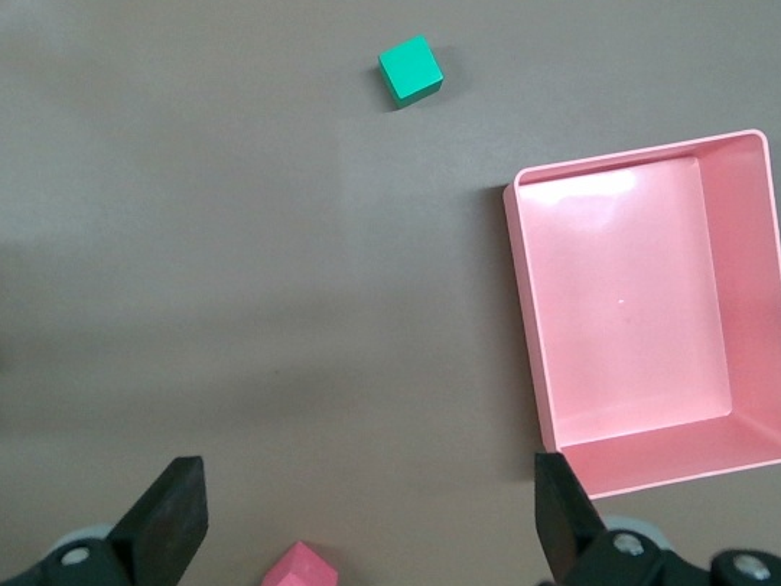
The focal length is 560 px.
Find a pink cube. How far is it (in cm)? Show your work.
Position in the image: (299, 578)
Edges: (269, 572), (335, 572)
Apparent size = 335 - 269 = 66 px
True size ~ 7.4 cm
Depth = focal length * true size / apparent size = 560 * 7.4 / 66 = 62.8 cm
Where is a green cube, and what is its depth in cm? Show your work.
Position in the image: (409, 65)
Edges: (387, 83), (435, 59)
Apparent size = sqrt((435 - 387)**2 + (83 - 59)**2) = 54 px
True size ~ 5.3 cm
Depth = focal length * true size / apparent size = 560 * 5.3 / 54 = 55.0 cm
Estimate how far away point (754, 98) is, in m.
0.612
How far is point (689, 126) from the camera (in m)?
0.613
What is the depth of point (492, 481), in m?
0.636
